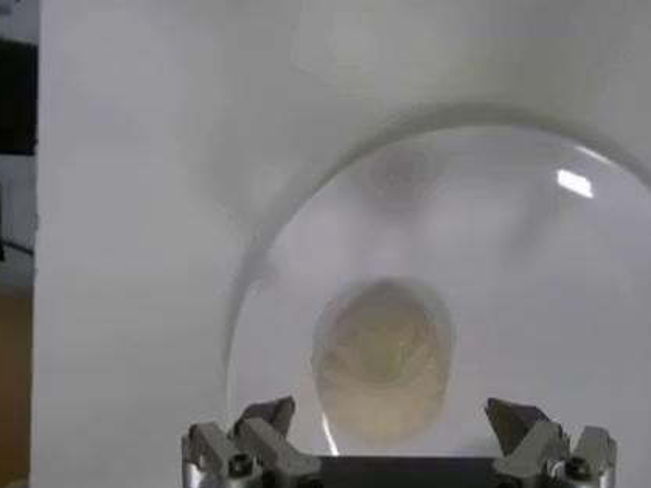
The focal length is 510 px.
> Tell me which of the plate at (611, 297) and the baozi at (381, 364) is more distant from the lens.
plate
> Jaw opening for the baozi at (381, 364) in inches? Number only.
3.1
